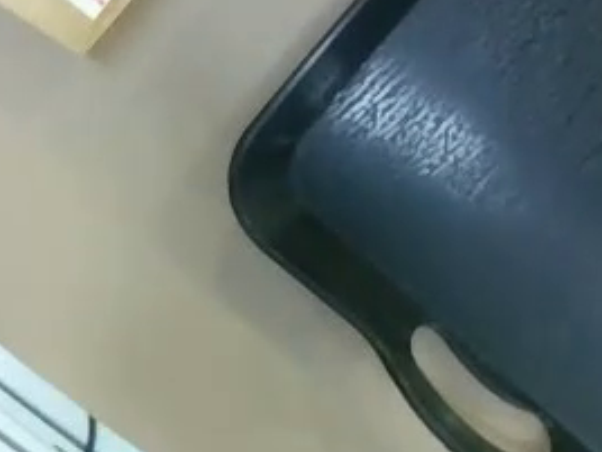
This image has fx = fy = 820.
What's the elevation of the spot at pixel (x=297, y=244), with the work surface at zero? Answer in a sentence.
Relative to the work surface, the height of the spot at pixel (x=297, y=244) is 2.2 centimeters.
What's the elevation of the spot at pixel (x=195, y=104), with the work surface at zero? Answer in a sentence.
The spot at pixel (x=195, y=104) is 0.0 centimeters above the work surface.
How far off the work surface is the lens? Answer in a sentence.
The lens's height over the work surface is 31.5 centimeters.
